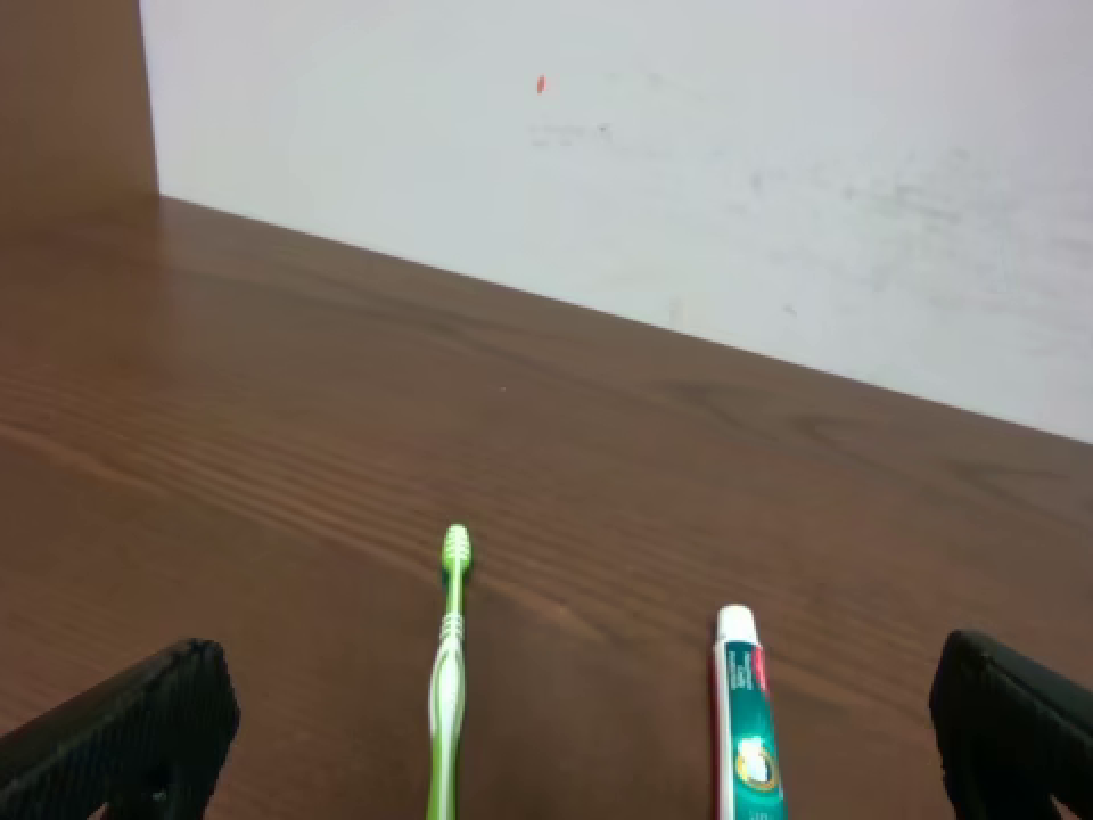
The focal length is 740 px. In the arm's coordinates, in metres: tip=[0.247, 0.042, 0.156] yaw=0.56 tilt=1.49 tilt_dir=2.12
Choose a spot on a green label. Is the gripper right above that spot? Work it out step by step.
Green label: pixel (750, 709)
Going straight down, the gripper lands: below the picture
Offset right in the picture ~ 0.102 m
Offset up in the picture ~ 0.120 m
Picture right, in the arm's axes = (cos(yaw), sin(yaw)) = (cos(0.56), sin(0.56)) = (0.847, 0.531)
Picture up, in the arm's axes = (-sin(yaw), cos(yaw)) = (-0.531, 0.847)
Move = offset right * picture right + offset up * picture up = 0.102 * (0.847, 0.531) + 0.120 * (-0.531, 0.847) = (0.023, 0.156) m
New position = tip + move = (0.247, 0.042) + (0.023, 0.156) = (0.270, 0.198) m
Distance to move = sqrt(0.023**2 + 0.156**2) = 0.158 m
Lined up (within 0.02 m)? 0.158 >= 0.02, so no
